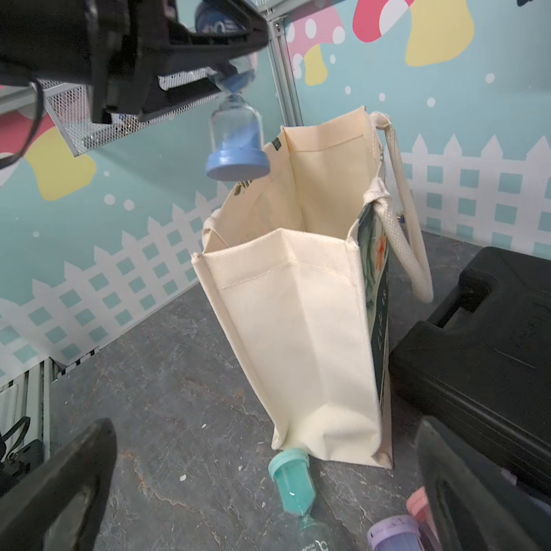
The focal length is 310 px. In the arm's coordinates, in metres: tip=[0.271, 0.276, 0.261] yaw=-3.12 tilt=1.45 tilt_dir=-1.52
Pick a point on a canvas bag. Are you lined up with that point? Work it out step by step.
Canvas bag: at (291, 334)
Where the gripper would land if it went straight down: below the picture
Offset right in the picture: about -0.009 m
Offset up in the picture: about 0.141 m
Picture right, in the arm's axes = (cos(yaw), sin(yaw)) = (cos(-3.12), sin(-3.12)) = (-1.000, -0.022)
Picture up, in the arm's axes = (-sin(yaw), cos(yaw)) = (0.022, -1.000)
Move = offset right * picture right + offset up * picture up = -0.009 * (-1.000, -0.022) + 0.141 * (0.022, -1.000) = (0.012, -0.141) m
New position = tip + move = (0.271, 0.276) + (0.012, -0.141) = (0.283, 0.135) m
Distance to move = sqrt(0.012^2 + (-0.141)^2) = 0.142 m
Lined up (within 0.02 m)? 0.142 >= 0.02, so no
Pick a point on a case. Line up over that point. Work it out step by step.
Case: at (548, 343)
Where the gripper would land if it went straight down: below the picture
Offset right in the picture: about 0.208 m
Offset up in the picture: about 0.143 m
Picture right, in the arm's axes = (cos(yaw), sin(yaw)) = (cos(-3.12), sin(-3.12)) = (-1.000, -0.022)
Picture up, in the arm's axes = (-sin(yaw), cos(yaw)) = (0.022, -1.000)
Move = offset right * picture right + offset up * picture up = 0.208 * (-1.000, -0.022) + 0.143 * (0.022, -1.000) = (-0.205, -0.148) m
New position = tip + move = (0.271, 0.276) + (-0.205, -0.148) = (0.066, 0.128) m
Distance to move = sqrt((-0.205)^2 + (-0.148)^2) = 0.253 m
Lined up already (within 0.02 m)? 0.253 >= 0.02, so no
